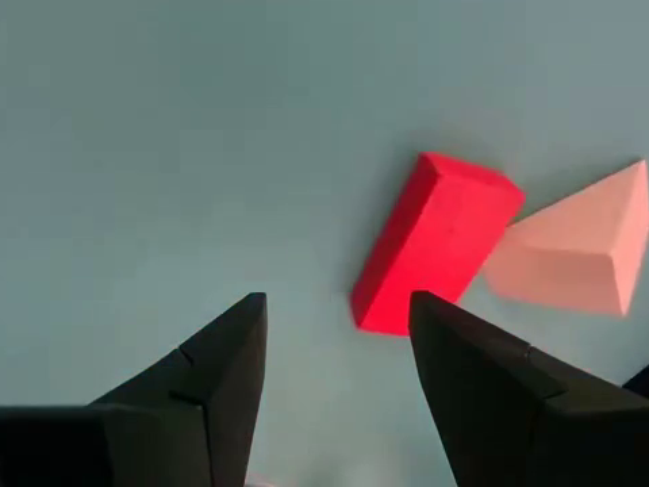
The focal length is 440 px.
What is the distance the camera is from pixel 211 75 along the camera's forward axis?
0.12 meters

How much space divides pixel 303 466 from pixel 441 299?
0.18 meters

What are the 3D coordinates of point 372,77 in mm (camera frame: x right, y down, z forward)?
(13, -46, 122)

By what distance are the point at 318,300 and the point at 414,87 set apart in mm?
85

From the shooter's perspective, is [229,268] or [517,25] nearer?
[517,25]

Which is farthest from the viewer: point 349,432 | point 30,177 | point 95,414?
point 349,432

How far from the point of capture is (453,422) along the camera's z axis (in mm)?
85

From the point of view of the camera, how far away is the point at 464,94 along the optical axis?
0.416 feet

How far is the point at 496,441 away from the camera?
0.07m

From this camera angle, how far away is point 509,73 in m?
0.12

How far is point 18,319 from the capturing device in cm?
16.2

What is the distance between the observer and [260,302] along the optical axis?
0.321ft

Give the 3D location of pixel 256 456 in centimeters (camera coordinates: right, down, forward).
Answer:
(-3.7, 11.5, 23.6)

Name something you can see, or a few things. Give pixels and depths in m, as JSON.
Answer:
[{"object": "red brick", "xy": [436, 241], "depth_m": 0.136}, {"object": "tan wedge", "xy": [576, 245], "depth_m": 0.149}]

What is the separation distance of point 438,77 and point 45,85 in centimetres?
10.7

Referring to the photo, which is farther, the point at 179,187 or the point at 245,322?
the point at 179,187

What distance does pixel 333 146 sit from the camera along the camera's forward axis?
13.3cm

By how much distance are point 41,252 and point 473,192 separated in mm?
142
